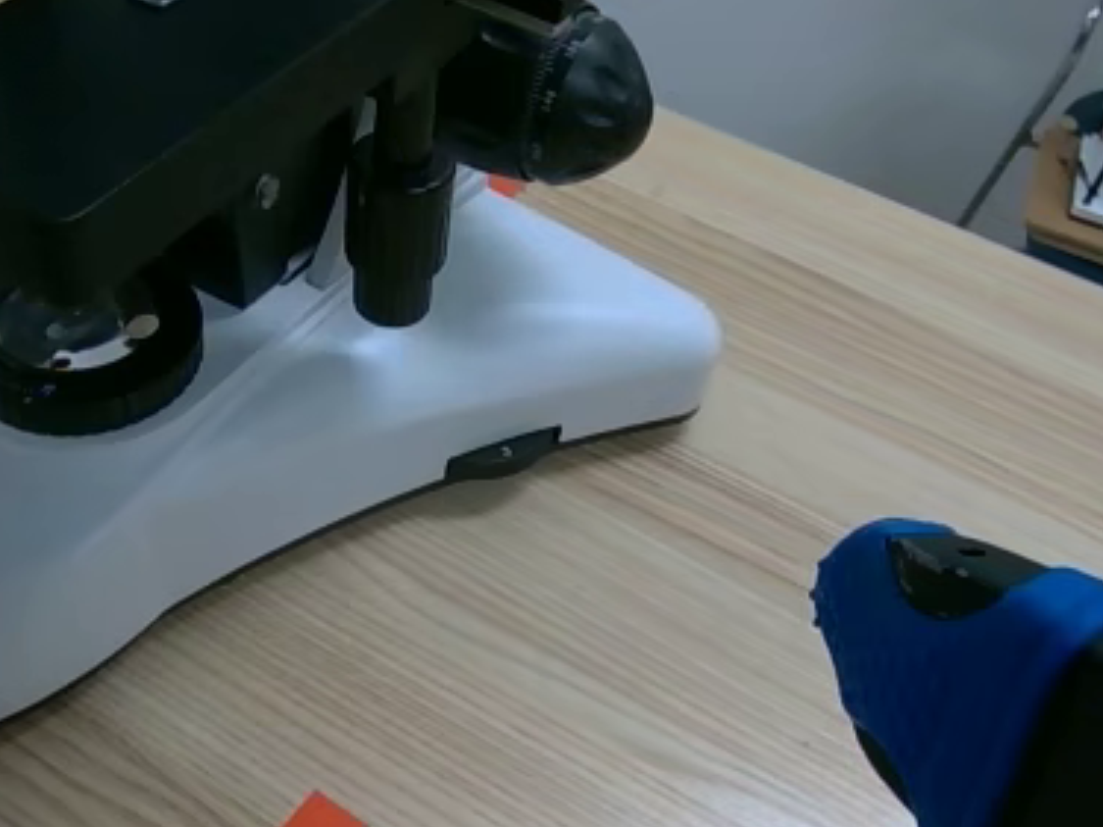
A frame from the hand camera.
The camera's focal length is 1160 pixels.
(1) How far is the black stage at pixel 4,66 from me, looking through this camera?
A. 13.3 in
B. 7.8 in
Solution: B
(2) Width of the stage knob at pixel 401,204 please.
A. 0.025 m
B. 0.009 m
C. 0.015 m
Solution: A
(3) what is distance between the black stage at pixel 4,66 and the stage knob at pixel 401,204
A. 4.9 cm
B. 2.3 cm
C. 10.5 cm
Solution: C
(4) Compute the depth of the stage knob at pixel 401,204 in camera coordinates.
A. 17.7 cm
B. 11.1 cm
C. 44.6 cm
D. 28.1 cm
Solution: D
